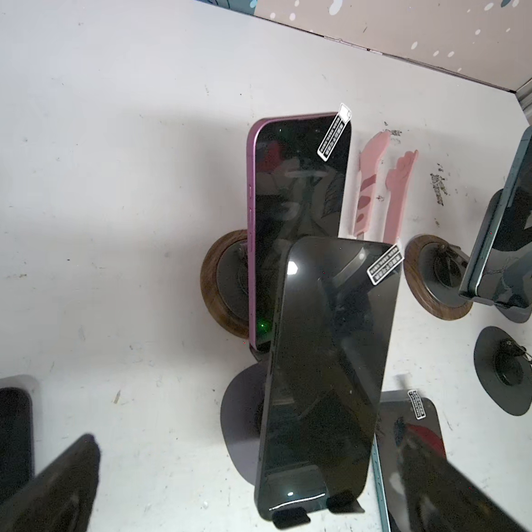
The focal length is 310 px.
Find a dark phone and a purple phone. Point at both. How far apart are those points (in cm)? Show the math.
Dark phone: at (333, 325), depth ≈ 16.1 cm
Purple phone: at (296, 185), depth ≈ 18.1 cm
Offset in the image plane ≈ 7.4 cm
Depth offset = 18.1 − 16.1 = 2.0 cm
Distance = √(offset in the image plane² + depth offset²) = √(7.4² + 2.0²) = 7.7 cm
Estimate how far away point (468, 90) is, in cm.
52.2
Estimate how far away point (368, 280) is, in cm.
16.5
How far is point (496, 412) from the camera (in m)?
0.317
